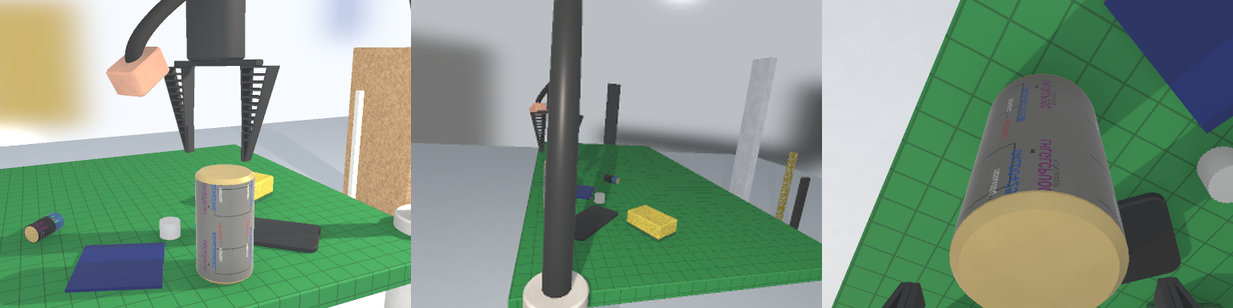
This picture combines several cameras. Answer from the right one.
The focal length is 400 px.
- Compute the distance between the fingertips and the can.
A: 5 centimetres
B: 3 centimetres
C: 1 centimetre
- B
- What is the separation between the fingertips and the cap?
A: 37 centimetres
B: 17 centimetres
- B
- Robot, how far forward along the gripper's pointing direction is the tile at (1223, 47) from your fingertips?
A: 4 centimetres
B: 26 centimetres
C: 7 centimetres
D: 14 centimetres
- D
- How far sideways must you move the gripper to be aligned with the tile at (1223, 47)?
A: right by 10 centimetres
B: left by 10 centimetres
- A
